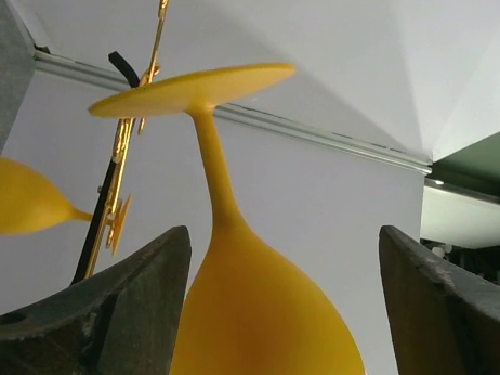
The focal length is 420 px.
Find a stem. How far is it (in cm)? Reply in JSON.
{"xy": [224, 207], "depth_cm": 16.0}
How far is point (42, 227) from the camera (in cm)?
42.8
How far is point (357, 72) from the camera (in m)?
0.755
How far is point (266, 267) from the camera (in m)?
0.153
